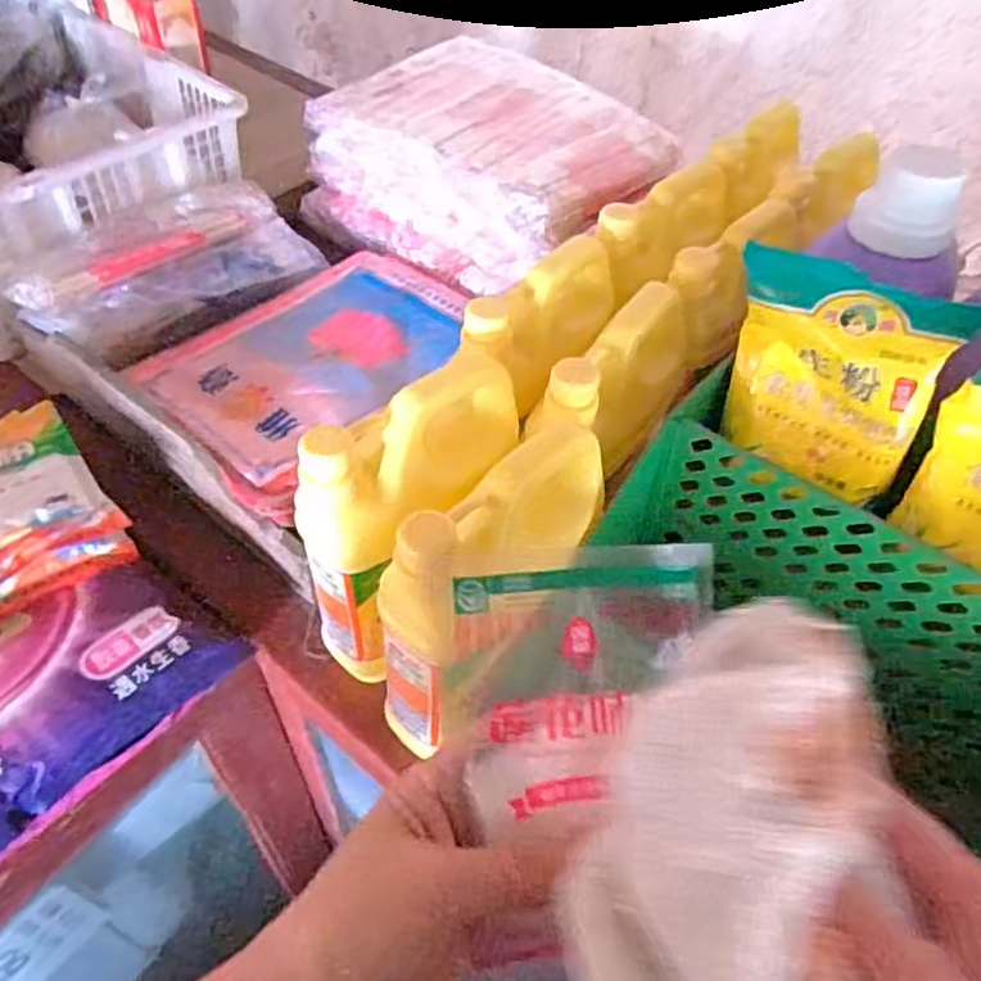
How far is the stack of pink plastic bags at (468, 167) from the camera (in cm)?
82.7
